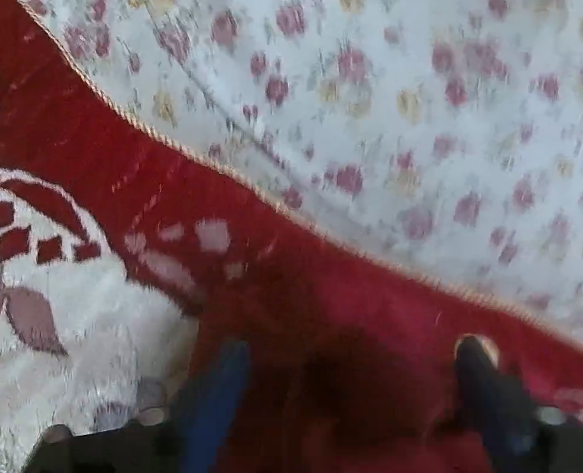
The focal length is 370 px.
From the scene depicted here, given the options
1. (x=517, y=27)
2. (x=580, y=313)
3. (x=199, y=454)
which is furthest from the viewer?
(x=580, y=313)

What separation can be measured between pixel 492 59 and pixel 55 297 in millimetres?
375

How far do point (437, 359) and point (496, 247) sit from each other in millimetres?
138

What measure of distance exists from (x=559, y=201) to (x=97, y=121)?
434 mm

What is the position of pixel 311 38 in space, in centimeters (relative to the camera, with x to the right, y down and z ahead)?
(1.1, -16.0, 26.4)

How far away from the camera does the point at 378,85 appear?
27.2 cm

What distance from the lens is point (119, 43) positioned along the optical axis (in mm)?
264

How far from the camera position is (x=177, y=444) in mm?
71

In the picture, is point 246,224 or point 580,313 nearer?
point 246,224

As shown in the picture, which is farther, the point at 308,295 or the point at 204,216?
the point at 204,216

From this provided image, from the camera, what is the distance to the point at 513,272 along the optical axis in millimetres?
320

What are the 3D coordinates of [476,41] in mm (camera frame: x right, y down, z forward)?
(152, -172, 252)

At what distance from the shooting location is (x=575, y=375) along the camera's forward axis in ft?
1.04

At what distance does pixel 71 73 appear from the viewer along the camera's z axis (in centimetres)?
25.7

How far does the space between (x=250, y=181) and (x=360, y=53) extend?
14.3 centimetres

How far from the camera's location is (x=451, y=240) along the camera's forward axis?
1.028 ft

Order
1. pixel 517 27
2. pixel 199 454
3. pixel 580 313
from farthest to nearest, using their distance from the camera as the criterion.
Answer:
pixel 580 313 → pixel 517 27 → pixel 199 454

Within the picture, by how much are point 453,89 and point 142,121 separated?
0.884 ft

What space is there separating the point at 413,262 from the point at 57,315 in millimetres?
296

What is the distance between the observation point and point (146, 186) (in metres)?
0.27

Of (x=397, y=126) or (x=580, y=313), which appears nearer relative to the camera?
(x=397, y=126)

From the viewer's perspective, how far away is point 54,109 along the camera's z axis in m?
0.24

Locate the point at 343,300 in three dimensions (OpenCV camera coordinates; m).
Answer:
(0.035, 0.044, 0.247)
